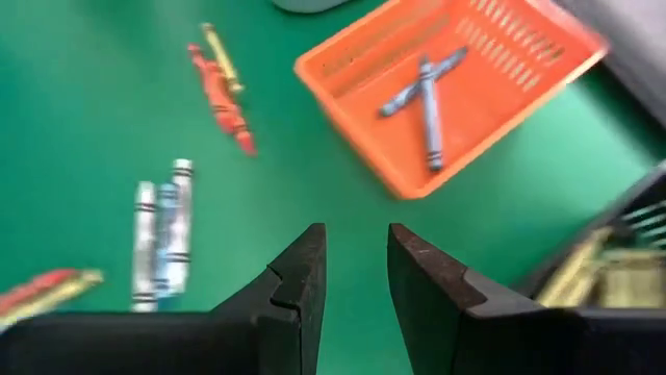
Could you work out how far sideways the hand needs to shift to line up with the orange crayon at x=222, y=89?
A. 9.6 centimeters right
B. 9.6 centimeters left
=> B.
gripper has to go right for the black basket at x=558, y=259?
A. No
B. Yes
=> B.
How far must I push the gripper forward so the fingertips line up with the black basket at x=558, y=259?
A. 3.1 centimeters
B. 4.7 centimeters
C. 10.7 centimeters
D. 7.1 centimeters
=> B.
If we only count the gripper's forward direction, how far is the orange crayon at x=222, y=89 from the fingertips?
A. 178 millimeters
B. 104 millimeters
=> A.
